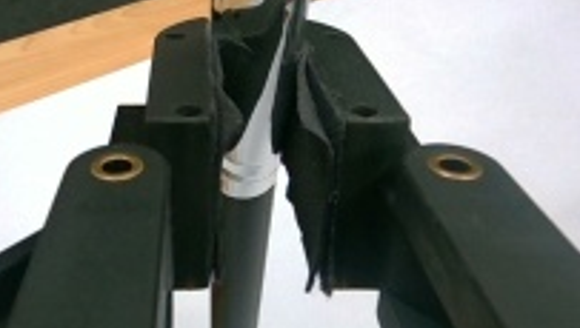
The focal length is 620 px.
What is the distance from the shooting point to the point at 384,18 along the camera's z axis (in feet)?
1.665

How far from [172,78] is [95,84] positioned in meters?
0.328

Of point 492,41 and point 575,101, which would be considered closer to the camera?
point 575,101

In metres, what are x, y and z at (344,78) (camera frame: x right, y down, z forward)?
(0.008, -0.013, 0.094)

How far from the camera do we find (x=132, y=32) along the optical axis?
476 mm

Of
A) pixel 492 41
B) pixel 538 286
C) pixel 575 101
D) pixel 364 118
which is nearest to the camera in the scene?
pixel 538 286

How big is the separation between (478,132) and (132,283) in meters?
0.383

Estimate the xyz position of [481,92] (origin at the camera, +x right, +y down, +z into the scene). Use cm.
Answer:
(13.1, -5.1, 45.0)

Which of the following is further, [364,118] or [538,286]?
[364,118]

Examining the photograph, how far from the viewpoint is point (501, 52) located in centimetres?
49.1

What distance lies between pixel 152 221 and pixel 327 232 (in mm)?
33

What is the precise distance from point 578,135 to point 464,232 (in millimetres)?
397

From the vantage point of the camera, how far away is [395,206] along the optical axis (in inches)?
3.27

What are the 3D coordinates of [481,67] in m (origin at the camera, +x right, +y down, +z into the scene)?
(0.139, -0.073, 0.474)

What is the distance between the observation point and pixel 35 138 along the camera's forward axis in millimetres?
353

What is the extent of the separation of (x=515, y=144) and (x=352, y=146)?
355 millimetres

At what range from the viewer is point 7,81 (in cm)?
41.4

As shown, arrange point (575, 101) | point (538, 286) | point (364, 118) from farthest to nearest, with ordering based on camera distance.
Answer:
point (575, 101), point (364, 118), point (538, 286)

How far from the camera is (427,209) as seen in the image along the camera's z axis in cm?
7.3

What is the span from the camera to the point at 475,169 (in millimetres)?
81

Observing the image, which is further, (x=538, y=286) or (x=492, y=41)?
(x=492, y=41)

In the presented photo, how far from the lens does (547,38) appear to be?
516mm

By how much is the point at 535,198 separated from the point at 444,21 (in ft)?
0.632
